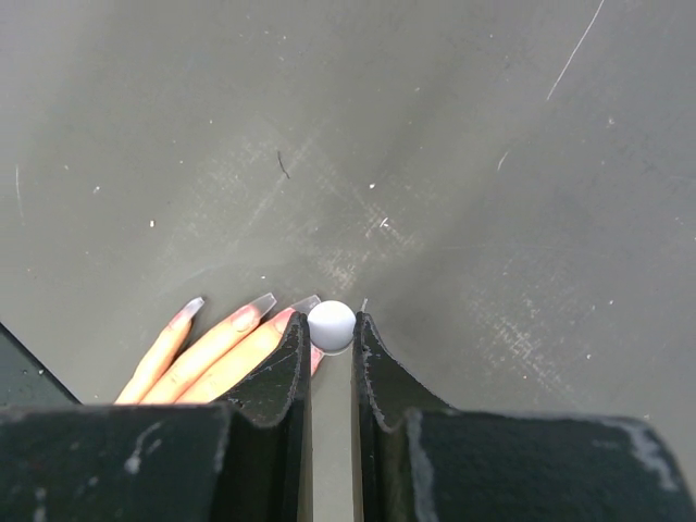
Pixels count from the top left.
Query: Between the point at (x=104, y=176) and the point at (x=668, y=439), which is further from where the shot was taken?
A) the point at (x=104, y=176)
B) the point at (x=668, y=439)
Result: A
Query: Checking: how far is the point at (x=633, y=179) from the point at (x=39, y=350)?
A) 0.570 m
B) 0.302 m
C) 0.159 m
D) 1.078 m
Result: B
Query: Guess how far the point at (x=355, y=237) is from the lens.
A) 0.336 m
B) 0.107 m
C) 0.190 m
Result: C
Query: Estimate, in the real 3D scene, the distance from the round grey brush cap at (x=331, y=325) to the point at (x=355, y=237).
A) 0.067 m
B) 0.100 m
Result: A
